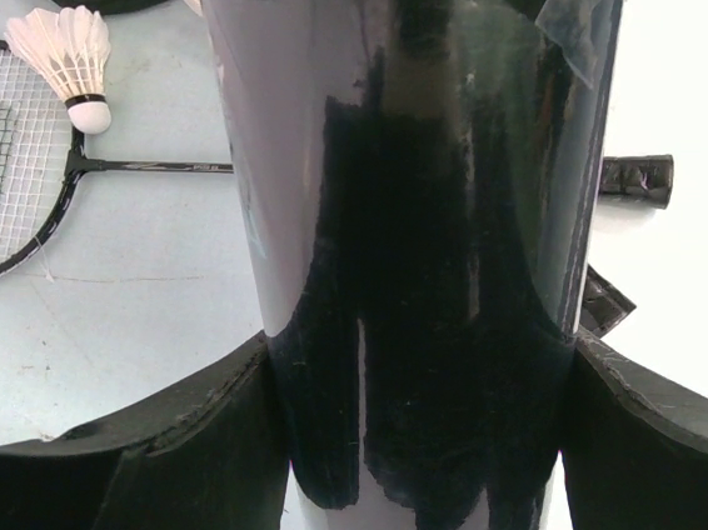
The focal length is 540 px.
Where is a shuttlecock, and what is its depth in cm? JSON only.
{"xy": [60, 40], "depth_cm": 37.3}
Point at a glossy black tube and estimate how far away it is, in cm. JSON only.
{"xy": [417, 69], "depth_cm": 6.6}
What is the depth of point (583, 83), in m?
0.074
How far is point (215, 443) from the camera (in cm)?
8.4
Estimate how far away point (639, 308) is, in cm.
31.8
